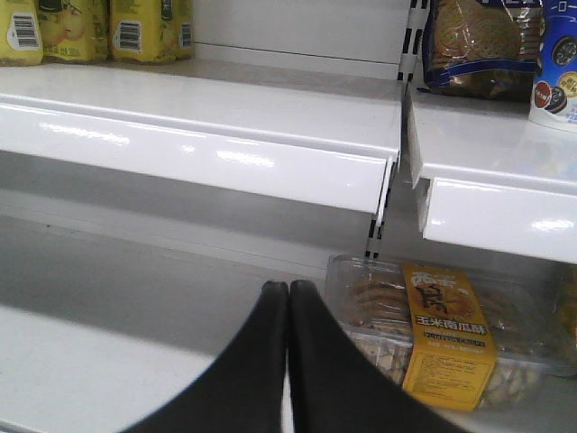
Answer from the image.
Measured from the camera, the surface at 169,288 sits behind the surface at 11,111 by 351 millimetres.
The Euclidean distance from the surface at 460,20 to the surface at 169,288 measures 482 millimetres.
Given the surface at 309,392 and the surface at 541,280, the farther one from the lens is the surface at 541,280.
The 3D distance between the surface at 115,144 and the surface at 541,280 comes to 550 millimetres.
The distance of the surface at 309,392 from the surface at 132,401 is about 432 millimetres.
